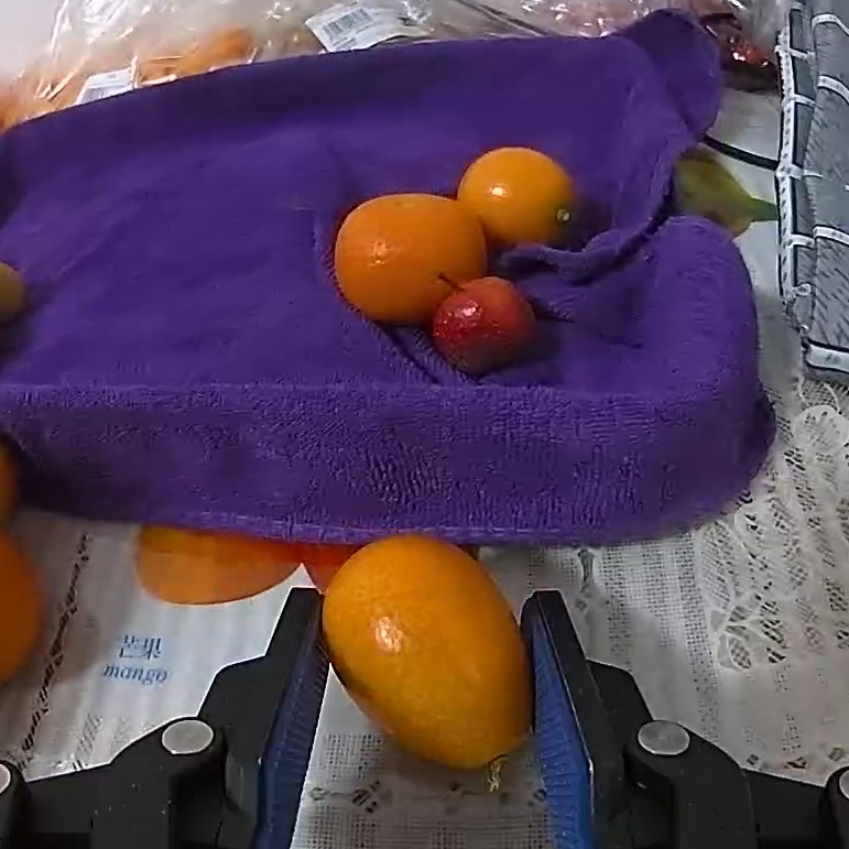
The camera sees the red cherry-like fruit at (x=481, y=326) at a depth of 15 cm.
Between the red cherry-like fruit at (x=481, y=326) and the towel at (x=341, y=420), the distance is 5 cm.
